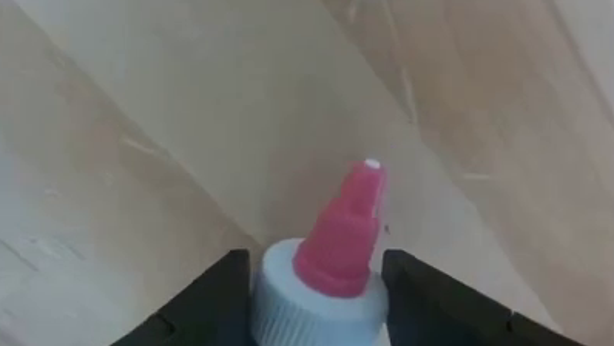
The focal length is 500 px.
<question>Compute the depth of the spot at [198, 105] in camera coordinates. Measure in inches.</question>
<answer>4.0 in</answer>
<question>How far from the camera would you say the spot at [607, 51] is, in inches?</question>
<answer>4.2 in</answer>
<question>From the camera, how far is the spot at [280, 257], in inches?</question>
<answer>3.9 in</answer>
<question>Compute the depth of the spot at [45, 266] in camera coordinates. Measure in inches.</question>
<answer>4.5 in</answer>
